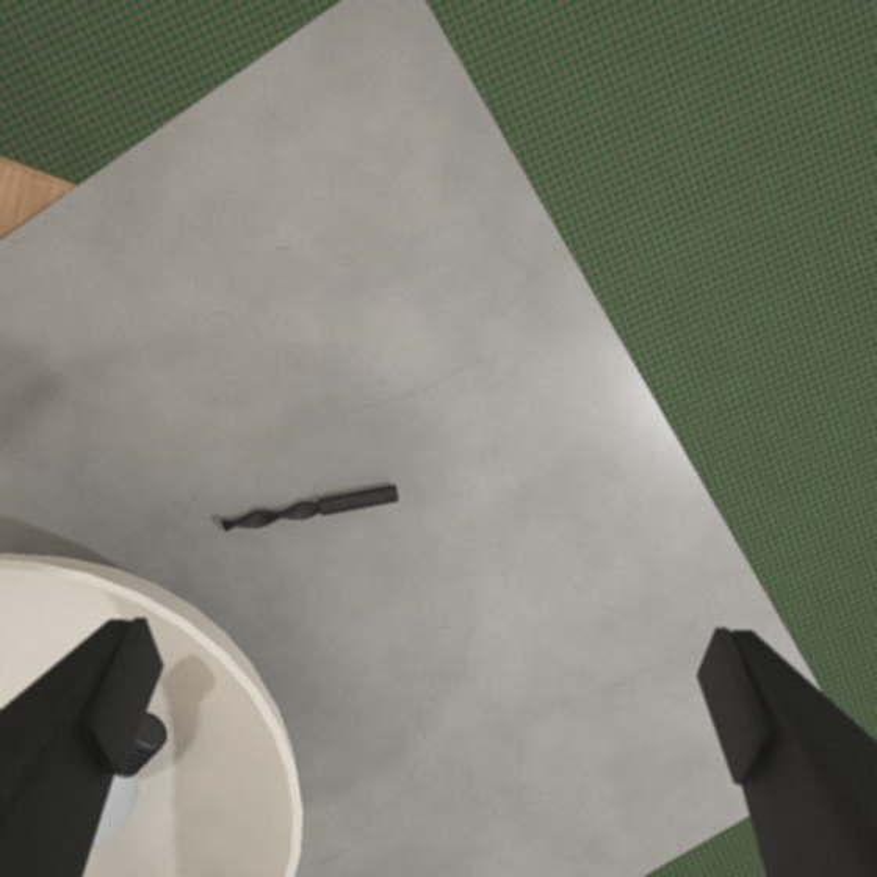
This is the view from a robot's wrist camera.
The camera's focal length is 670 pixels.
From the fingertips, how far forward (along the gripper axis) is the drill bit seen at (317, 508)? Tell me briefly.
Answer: The gripper's remaining advance to be level with the drill bit seen at (317, 508) is 12.8cm.
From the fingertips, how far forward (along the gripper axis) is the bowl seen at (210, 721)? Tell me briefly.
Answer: The gripper's remaining advance to be level with the bowl seen at (210, 721) is 8.8cm.
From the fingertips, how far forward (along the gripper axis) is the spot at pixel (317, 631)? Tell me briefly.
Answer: The gripper's remaining advance to be level with the spot at pixel (317, 631) is 11.0cm.
